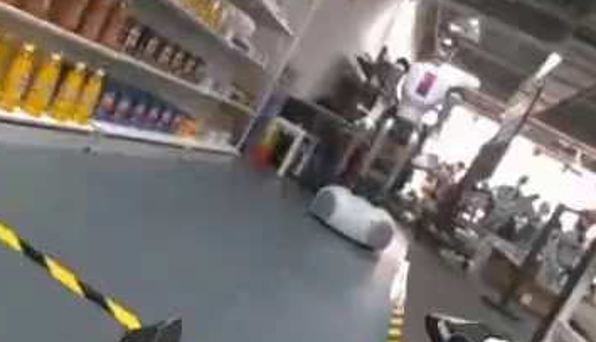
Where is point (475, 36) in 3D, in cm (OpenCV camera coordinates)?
(230.7, -174.8, 728.1)

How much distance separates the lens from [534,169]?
7.17 m

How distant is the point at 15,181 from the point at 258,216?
155.9 cm

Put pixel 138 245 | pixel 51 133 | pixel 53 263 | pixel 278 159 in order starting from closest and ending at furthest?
pixel 53 263
pixel 138 245
pixel 51 133
pixel 278 159

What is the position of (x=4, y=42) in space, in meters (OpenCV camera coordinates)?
(-0.952, -0.413, 1.749)

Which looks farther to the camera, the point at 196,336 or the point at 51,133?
the point at 51,133

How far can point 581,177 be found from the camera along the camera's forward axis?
23.298ft

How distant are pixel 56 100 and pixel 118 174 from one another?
410 mm

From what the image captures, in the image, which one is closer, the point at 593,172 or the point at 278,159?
the point at 278,159

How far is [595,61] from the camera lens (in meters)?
6.96

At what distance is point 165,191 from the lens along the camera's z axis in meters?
2.47

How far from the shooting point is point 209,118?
13.090 ft

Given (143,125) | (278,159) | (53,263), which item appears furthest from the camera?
(278,159)

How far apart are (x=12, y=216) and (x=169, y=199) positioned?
1.02 m

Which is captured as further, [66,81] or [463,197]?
[463,197]

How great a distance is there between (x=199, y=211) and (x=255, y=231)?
0.34 m

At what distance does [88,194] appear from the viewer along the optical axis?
1.84 metres

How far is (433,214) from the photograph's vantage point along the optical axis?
6352mm

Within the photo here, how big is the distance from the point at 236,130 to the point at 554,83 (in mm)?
4787

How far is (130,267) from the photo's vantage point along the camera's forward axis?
146.3 centimetres

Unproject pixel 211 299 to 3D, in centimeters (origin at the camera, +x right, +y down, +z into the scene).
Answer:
(-25.0, 36.7, 155.6)

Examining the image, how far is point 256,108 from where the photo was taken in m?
4.46

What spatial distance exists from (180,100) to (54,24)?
1.52m
